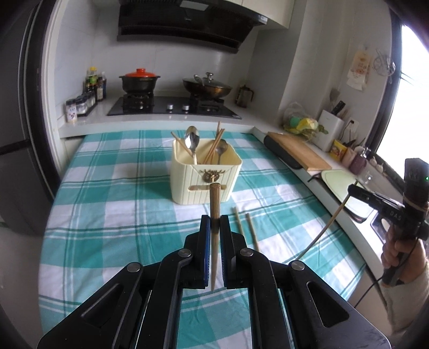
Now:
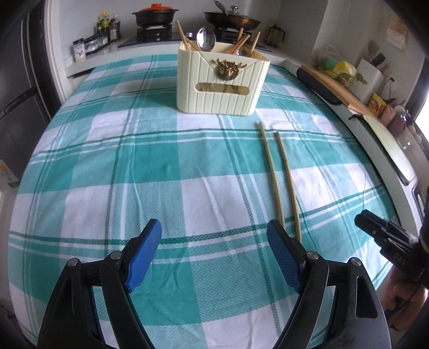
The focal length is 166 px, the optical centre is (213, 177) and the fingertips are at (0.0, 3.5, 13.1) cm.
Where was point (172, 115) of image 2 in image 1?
[170, 207]
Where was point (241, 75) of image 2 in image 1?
[221, 178]
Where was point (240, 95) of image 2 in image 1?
[220, 190]
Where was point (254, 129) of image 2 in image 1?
[230, 214]
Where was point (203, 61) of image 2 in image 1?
[194, 171]
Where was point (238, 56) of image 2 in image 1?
[218, 165]
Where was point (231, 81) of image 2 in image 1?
[214, 182]
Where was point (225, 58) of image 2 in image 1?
[210, 168]
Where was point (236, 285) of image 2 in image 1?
[232, 317]
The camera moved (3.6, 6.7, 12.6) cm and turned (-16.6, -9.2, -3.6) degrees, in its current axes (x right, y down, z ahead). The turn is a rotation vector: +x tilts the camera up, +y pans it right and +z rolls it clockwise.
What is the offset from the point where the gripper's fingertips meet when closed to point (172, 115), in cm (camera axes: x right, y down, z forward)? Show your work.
Same point in image 1: (170, 207)
Lens distortion: too large to triangulate
Depth ≈ 29.1 cm
Right of the camera ≈ -7.7 cm
Down from the camera ≈ -11.7 cm
From the fingertips = (right, down, depth) - fingertips = (-7.7, -11.7, 29.1) - (0.0, 3.5, 13.1) = (-7.7, -15.2, 16.0) cm
Would the fingertips close on that exact spot? no
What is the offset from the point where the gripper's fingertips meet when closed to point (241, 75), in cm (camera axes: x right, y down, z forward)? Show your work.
Same point in image 1: (221, 178)
Lens distortion: too large to triangulate
Depth ≈ 24.2 cm
Right of the camera ≈ 4.8 cm
Down from the camera ≈ -17.4 cm
From the fingertips = (right, down, depth) - fingertips = (4.8, -17.4, 24.2) - (0.0, 3.5, 13.1) = (4.8, -20.9, 11.1) cm
Would the fingertips close on that exact spot? no
